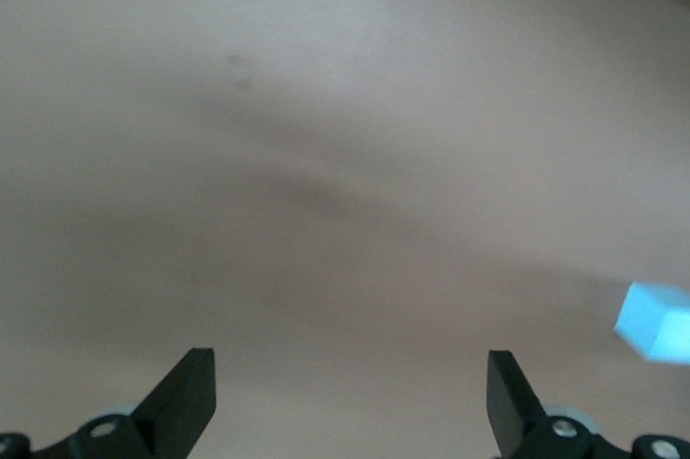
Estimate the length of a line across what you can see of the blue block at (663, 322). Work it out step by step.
Actual size ≈ 9.3 cm
Edges: (648, 360), (678, 288)
Size in pixels = √((678 - 648)² + (360 - 288)²) = 78 px
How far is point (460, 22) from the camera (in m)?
0.424
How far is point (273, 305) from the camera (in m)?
0.477
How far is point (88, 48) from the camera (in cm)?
38.5
